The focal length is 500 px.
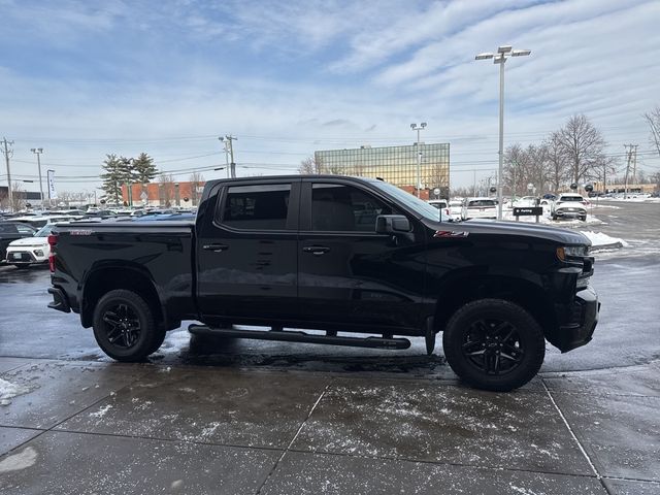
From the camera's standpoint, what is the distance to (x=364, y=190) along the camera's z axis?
16.2 ft

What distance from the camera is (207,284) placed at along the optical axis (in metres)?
5.27

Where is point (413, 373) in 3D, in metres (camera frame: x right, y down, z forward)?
(0.87, 1.32, 5.25)

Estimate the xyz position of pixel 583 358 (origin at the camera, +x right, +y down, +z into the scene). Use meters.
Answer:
(2.86, 1.25, 5.66)

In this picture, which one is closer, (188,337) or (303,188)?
(303,188)

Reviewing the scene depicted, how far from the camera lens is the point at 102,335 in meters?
5.76

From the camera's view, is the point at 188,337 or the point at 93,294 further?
the point at 188,337

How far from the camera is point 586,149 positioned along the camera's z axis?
157 feet

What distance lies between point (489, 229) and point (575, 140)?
49.2 meters

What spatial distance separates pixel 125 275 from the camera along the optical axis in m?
5.80

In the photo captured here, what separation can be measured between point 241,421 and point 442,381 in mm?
2038

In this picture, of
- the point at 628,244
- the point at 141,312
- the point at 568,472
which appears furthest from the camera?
the point at 628,244

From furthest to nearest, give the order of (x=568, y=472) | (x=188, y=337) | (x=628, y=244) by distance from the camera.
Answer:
(x=628, y=244) → (x=188, y=337) → (x=568, y=472)

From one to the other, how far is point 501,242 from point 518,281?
38cm

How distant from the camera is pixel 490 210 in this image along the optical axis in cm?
3819

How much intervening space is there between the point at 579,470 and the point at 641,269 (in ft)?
35.9

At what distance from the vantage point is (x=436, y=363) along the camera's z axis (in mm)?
5566

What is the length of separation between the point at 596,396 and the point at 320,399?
2.49 metres

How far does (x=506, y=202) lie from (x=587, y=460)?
6023 cm

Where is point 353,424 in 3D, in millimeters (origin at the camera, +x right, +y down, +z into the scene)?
(186, 1418, 4016)

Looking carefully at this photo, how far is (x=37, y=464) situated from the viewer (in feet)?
11.5

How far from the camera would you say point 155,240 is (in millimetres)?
5387

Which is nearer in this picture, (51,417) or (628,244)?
(51,417)
